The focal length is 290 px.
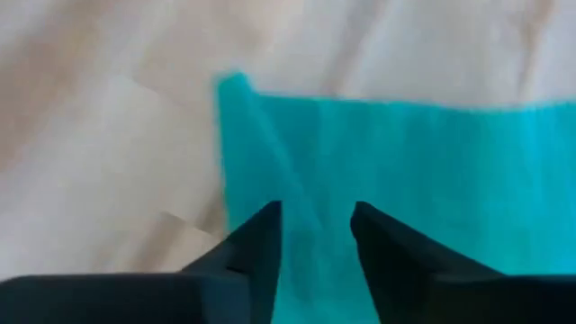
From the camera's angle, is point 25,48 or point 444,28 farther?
point 444,28

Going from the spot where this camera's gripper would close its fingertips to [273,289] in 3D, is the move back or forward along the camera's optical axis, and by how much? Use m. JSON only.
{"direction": "back", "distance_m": 0.026}

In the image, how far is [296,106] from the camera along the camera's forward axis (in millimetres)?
134

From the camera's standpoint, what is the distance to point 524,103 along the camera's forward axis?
15.3cm

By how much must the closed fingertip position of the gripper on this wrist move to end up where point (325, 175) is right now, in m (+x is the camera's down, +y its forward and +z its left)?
(-0.013, 0.020, -0.004)

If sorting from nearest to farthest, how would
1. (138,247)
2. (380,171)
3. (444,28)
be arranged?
(138,247) → (380,171) → (444,28)

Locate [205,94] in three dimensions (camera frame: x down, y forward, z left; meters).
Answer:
(-0.030, 0.129, 0.039)

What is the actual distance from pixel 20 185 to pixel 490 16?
23.9 centimetres

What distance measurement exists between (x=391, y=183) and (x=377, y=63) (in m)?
0.06

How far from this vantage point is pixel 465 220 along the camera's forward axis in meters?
0.14

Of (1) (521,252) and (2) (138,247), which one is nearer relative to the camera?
(2) (138,247)

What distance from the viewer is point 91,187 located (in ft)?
0.38

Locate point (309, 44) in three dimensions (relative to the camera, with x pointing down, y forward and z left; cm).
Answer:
(-5.7, 14.1, -0.8)

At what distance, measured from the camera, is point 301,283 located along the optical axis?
0.12 m

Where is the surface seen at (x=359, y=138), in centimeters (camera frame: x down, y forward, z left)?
(-1.2, 13.5, -3.1)

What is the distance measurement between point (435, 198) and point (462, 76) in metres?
0.07

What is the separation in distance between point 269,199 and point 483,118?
0.12m

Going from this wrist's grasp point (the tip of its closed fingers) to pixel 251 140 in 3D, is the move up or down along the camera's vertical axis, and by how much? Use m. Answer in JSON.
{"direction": "up", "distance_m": 0.028}

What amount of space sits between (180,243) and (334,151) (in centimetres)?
7.5

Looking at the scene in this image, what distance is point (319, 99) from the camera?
5.36 inches

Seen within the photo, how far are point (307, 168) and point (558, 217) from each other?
12.8 centimetres

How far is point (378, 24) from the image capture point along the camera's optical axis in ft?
0.49

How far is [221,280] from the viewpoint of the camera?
0.04 m

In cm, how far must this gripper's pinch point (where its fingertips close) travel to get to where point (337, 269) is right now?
3.0

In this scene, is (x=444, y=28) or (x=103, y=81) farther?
(x=444, y=28)

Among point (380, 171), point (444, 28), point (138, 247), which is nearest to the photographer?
point (138, 247)

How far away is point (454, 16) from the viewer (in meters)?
0.16
